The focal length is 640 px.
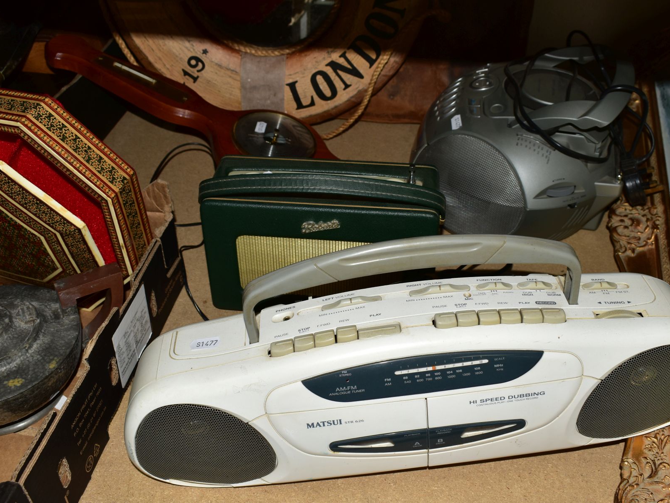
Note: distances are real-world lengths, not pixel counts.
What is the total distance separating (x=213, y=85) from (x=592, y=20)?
0.68m

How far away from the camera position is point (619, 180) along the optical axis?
874 millimetres

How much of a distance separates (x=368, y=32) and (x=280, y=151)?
268 mm

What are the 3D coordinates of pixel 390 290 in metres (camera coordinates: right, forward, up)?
(0.05, 0.63, -0.04)

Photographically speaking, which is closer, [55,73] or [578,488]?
[578,488]

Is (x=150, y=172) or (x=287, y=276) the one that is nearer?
(x=287, y=276)

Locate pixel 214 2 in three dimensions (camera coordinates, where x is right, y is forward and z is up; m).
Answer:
(-0.21, 1.12, 0.44)

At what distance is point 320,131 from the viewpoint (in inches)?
46.3

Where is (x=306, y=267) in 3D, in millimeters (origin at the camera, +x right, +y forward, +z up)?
(-26, 584, -14)

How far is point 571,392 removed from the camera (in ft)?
2.04

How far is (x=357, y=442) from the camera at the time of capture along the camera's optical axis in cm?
63

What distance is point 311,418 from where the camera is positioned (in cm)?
60

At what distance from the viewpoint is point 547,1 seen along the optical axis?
1.12 metres

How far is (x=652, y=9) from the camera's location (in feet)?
3.57

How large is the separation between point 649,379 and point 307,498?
382 mm

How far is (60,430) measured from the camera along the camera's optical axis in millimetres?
625

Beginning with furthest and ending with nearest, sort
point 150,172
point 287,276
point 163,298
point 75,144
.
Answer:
point 150,172
point 163,298
point 75,144
point 287,276

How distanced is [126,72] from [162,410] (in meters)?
0.67

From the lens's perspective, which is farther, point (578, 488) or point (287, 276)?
point (578, 488)

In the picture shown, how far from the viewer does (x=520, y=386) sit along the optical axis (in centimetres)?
61

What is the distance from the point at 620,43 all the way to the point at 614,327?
74 cm

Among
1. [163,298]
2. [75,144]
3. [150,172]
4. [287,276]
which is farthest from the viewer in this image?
[150,172]

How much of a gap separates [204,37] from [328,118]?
26 cm
